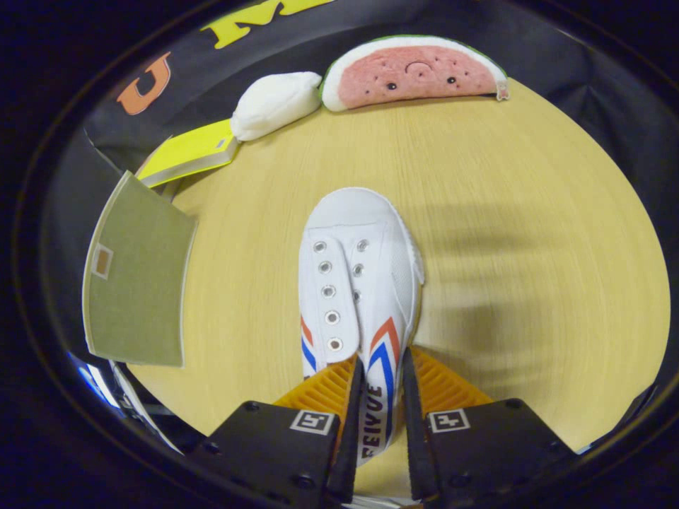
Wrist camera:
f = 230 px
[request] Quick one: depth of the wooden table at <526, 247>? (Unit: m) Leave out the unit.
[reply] 0.133
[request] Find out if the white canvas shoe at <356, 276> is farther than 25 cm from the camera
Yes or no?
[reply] no
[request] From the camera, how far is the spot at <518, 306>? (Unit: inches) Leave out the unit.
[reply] 4.8
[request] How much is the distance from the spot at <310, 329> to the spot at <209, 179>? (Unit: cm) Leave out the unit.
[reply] 43.7
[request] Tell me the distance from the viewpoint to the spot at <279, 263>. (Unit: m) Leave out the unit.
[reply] 0.219
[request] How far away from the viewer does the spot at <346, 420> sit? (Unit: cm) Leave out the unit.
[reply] 6.9
